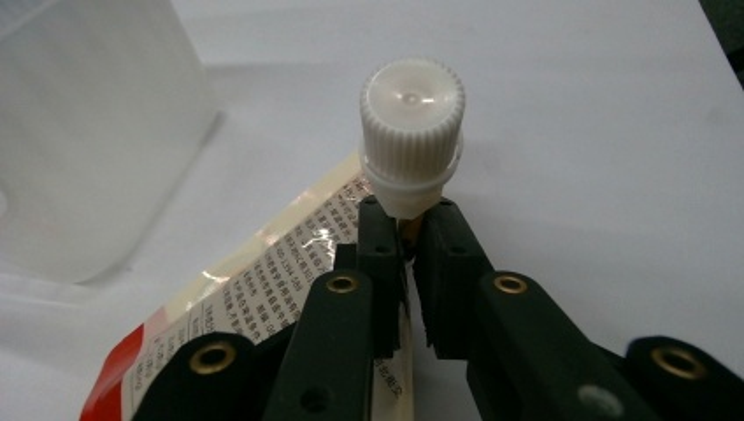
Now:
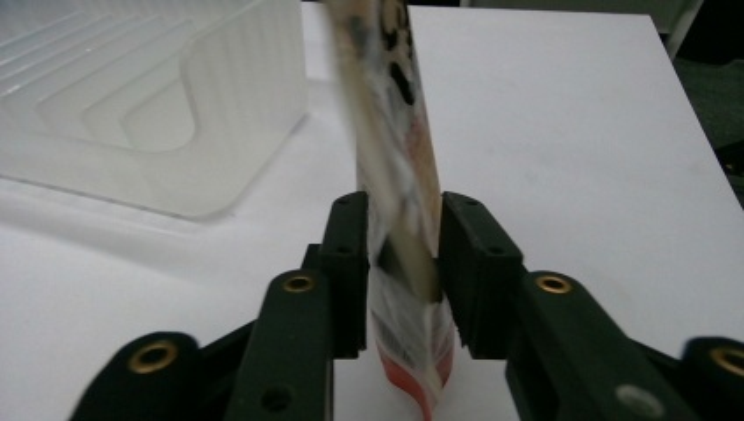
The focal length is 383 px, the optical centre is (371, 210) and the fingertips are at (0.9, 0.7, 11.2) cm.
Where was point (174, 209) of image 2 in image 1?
[61, 275]
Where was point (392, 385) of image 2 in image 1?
out of view
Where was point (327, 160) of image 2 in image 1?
[244, 175]
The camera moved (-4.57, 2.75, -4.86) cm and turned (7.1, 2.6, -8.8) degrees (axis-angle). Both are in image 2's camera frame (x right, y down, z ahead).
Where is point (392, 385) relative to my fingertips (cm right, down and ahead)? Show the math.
In image 1: out of view, so can't triangulate
Depth by eye ≈ 14.5 cm
Right of the camera = (x - centre x) · depth / focal length = (392 - 371) · 14.5 / 383 = 0.8 cm
Down from the camera = (y - centre y) · depth / focal length = (385 - 210) · 14.5 / 383 = 6.6 cm
Offset = (right, down, depth) - fingertips = (0.8, 6.6, 14.5) - (0.9, 0.7, 11.2) = (-0.1, 5.9, 3.3) cm
Between the fingers? no
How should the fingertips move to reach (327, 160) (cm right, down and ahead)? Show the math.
In image 1: (244, 175)
Lens distortion: small
Without the rotation = (244, 175) rotated by (-7.1, -2.6, 8.8) degrees = (229, 202)
Parallax in x = 229 - 327 = -98 px
Pixels from centre = 229 - 371 = -142 px
Depth = (focal length · move right - pixels from centre · move ahead) / parallax = (383 · (-4.57) - (-142) · (-4.86)) / (-98) = (-1750.31 - 690.12) / (-98) = -2440.43 / (-98) = 24.9 cm
Right of the camera = (x - centre x) · depth / focal length = (327 - 371) · 24.9 / 383 = -2.9 cm
Down from the camera = (y - centre y) · depth / focal length = (160 - 210) · 24.9 / 383 = -3.3 cm
Offset = (right, down, depth) - fingertips = (-2.9, -3.3, 24.9) - (0.9, 0.7, 11.2) = (-3.8, -4.0, 13.7) cm
Between the fingers? no
